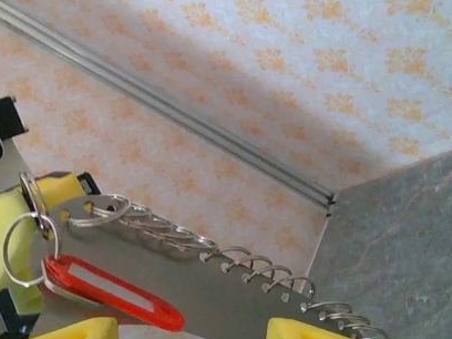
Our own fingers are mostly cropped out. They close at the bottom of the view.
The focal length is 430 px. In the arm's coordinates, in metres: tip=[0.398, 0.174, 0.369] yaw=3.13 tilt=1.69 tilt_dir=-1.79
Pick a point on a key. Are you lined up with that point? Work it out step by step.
Key: pixel (116, 298)
Where the gripper would land, going straight down: right of the image
Offset right in the image ≈ -0.028 m
Offset up in the image ≈ 0.049 m
Image right, in the arm's axes = (cos(yaw), sin(yaw)) = (cos(3.13), sin(3.13)) = (-1.000, 0.012)
Image up, in the arm's axes = (-sin(yaw), cos(yaw)) = (-0.012, -1.000)
Move = offset right × image right + offset up × image up = -0.028 × (-1.000, 0.012) + 0.049 × (-0.012, -1.000) = (0.027, -0.049) m
New position = tip + move = (0.398, 0.174) + (0.027, -0.049) = (0.425, 0.125) m
Length of the move = √(0.027² + (-0.049)²) = 0.056 m
Lined up (within 0.02 m)? 0.056 ≥ 0.02, so no
